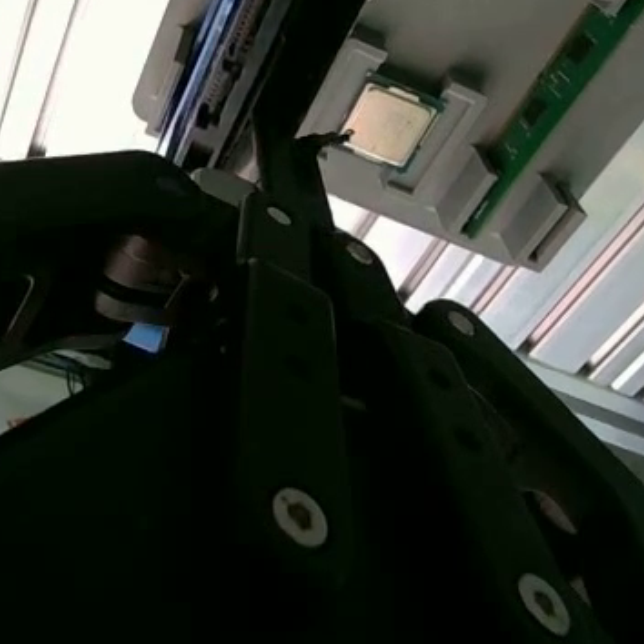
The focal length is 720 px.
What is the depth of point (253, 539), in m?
0.06
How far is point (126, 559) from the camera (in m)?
0.06
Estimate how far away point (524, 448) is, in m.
0.10
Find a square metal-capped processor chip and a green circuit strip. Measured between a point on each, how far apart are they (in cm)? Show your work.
Square metal-capped processor chip: pixel (388, 122), depth ≈ 30.2 cm
Green circuit strip: pixel (597, 31), depth ≈ 27.3 cm
Offset across the image ≈ 8.0 cm
Depth offset = 30.2 − 27.3 = 2.9 cm
Straight-line distance = √(offset across the image² + depth offset²) = √(8.0² + 2.9²) = 8.5 cm
